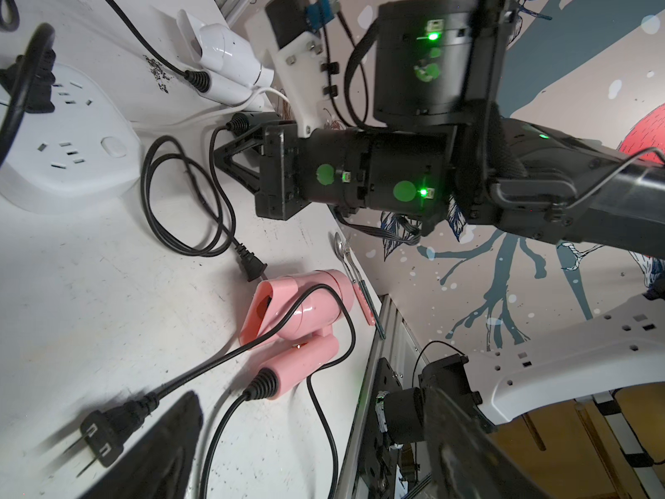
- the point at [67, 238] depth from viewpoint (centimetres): 18.0
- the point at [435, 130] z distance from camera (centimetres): 18.2
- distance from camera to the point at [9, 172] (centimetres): 14.9
